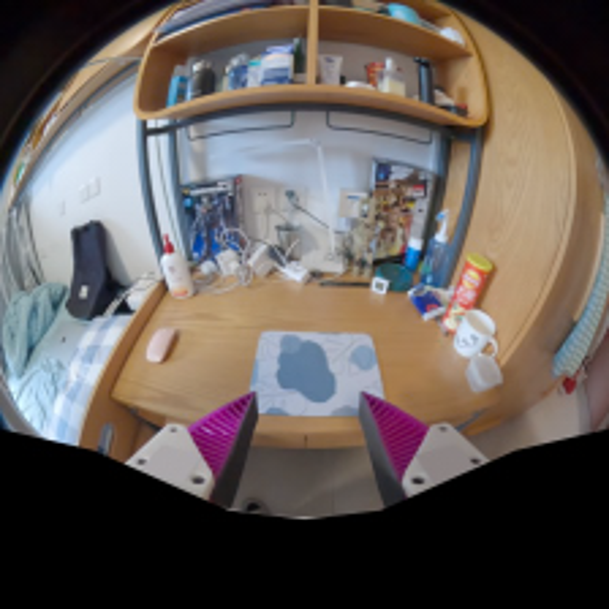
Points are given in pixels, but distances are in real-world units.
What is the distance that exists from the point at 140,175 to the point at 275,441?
742mm

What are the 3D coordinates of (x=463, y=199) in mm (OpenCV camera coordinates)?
(452, -296, 516)

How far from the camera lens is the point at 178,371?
469 mm

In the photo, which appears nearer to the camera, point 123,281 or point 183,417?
point 183,417

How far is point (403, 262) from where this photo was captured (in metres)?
0.794

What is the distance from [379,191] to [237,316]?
0.553 meters

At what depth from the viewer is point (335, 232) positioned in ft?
2.594

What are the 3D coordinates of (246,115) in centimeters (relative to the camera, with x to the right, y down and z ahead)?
(-18.5, -58.9, 54.9)

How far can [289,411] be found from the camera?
408mm

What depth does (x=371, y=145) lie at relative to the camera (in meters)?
0.616

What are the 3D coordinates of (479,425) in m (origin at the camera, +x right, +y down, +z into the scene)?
(0.722, 0.504, 0.671)

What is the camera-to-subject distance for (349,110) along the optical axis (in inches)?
17.61

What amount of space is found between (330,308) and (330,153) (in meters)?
0.489

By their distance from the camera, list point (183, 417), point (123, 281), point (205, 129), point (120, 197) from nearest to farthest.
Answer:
point (183, 417) → point (205, 129) → point (120, 197) → point (123, 281)

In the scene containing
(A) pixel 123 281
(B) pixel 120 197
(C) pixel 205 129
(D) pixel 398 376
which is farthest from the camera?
(A) pixel 123 281

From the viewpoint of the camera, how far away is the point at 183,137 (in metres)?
0.577

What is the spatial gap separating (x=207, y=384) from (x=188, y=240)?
54.4 centimetres

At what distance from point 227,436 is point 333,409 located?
13.95 inches

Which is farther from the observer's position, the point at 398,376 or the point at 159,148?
the point at 159,148

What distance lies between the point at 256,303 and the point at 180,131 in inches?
25.93

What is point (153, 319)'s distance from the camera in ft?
1.963

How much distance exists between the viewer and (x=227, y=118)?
1.801 ft

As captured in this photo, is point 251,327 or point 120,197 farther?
point 120,197
